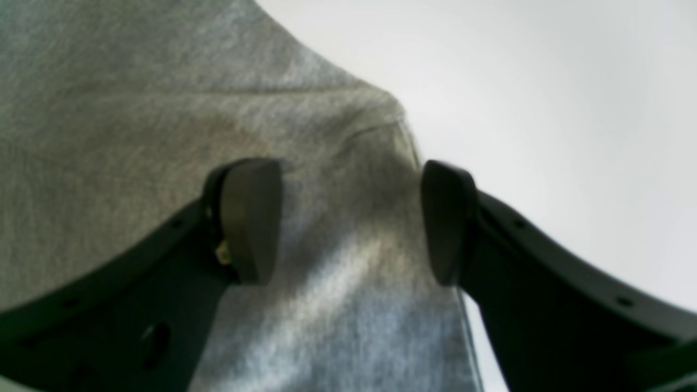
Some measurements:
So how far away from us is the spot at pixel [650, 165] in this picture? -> 12.2 centimetres from the camera.
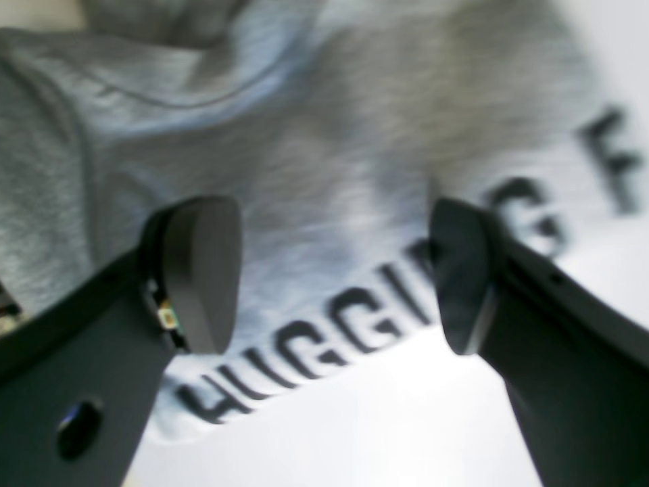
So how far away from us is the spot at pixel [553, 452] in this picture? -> 6.8 centimetres from the camera.
